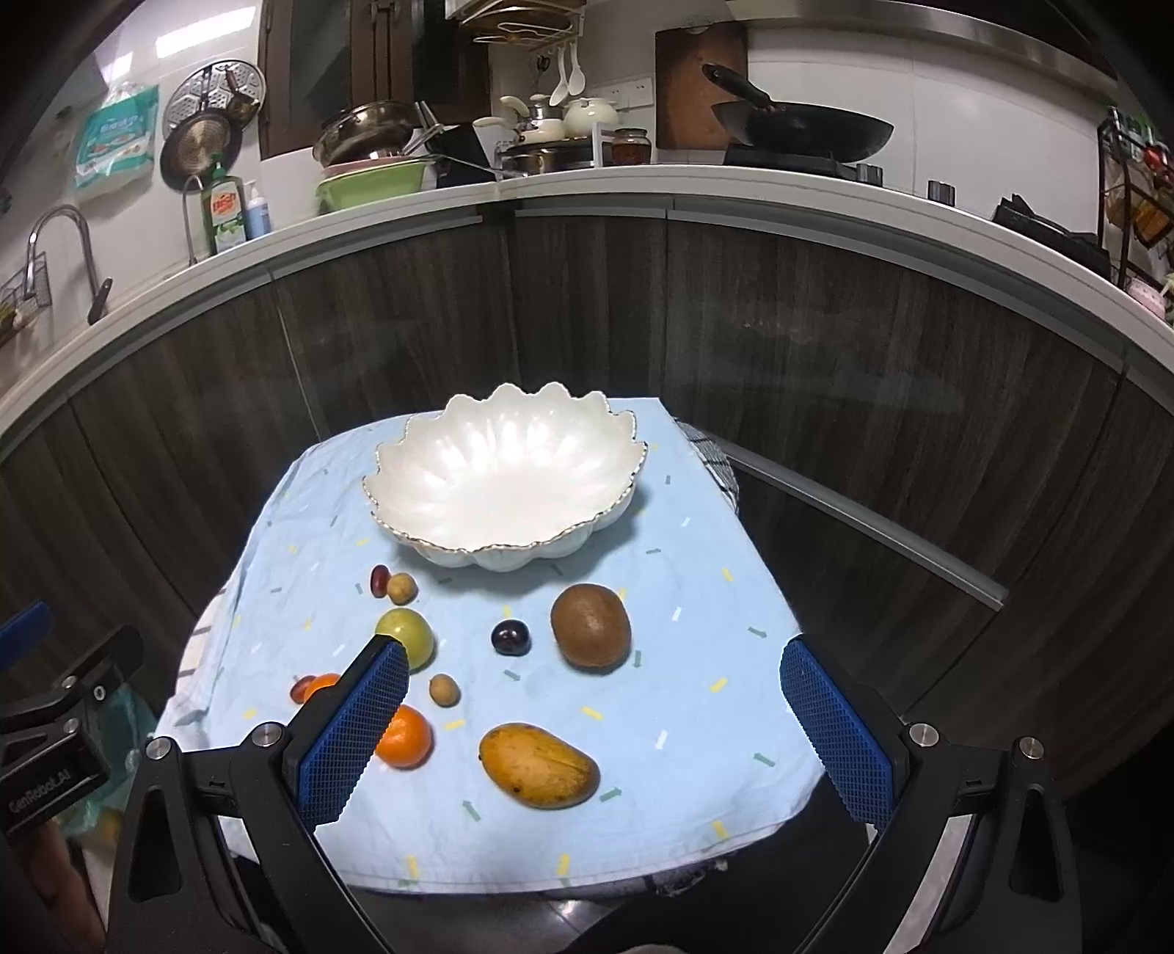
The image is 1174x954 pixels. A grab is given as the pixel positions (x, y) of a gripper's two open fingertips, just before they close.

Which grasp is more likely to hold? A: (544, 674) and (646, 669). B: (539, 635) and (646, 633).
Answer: B

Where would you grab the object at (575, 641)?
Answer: [[540, 637], [643, 630]]

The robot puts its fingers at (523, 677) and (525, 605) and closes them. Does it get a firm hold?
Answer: Yes

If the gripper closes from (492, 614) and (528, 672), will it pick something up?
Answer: Yes

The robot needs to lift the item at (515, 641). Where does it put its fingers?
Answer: [[508, 664], [513, 618]]

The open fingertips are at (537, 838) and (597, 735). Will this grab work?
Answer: Yes

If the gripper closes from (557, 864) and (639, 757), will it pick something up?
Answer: No

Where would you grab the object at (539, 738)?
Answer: [[506, 813], [566, 729]]

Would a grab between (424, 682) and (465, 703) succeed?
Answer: Yes

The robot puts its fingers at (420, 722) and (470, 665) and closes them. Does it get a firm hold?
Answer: No

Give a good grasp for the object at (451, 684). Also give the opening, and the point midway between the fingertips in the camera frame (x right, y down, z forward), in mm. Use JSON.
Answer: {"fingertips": [[426, 706], [462, 678]], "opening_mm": 35, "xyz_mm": [-109, 135, 296]}

